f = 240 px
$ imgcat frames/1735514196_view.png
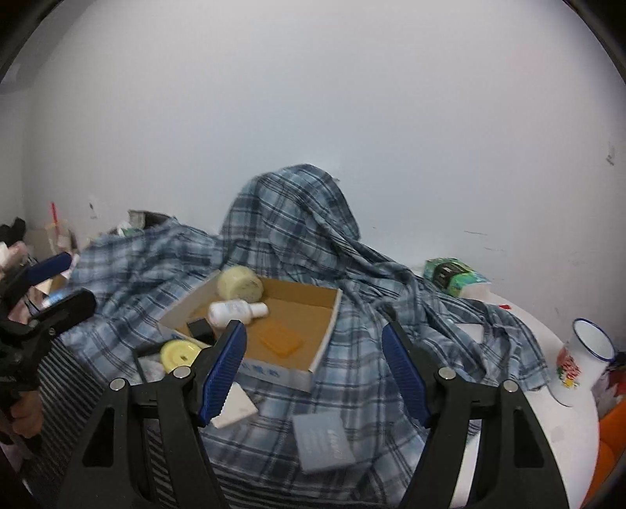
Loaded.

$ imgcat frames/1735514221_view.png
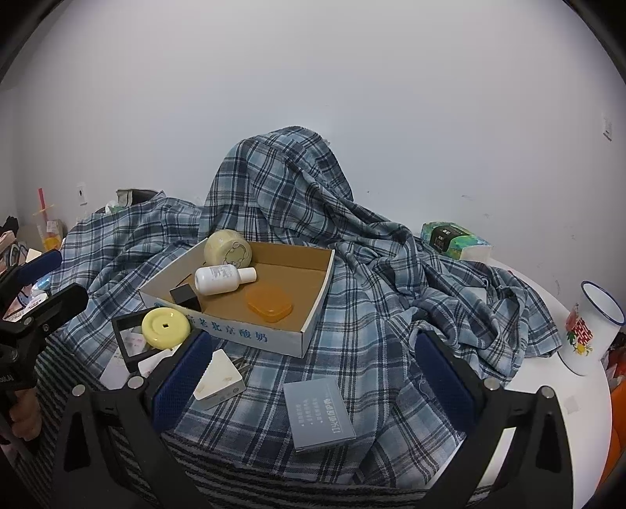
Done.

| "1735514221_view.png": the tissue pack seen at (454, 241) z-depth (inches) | 15 |
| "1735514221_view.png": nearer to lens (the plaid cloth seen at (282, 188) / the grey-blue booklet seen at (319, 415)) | grey-blue booklet |
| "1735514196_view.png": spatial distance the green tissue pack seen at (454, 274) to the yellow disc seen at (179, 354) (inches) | 19 |
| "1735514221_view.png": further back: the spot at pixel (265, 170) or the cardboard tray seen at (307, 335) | spot at pixel (265, 170) |
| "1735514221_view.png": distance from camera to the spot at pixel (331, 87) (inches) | 17 |
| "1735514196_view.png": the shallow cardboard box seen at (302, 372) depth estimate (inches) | 9 |
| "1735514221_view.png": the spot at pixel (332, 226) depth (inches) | 17 |
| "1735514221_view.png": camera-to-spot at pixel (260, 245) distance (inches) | 16 |
